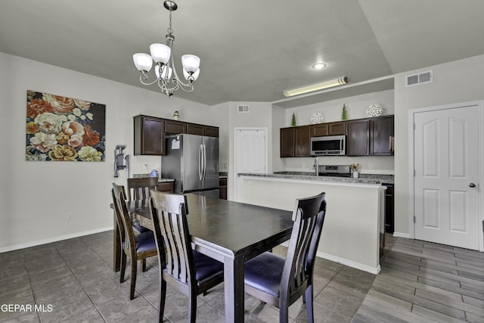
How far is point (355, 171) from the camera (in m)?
4.76
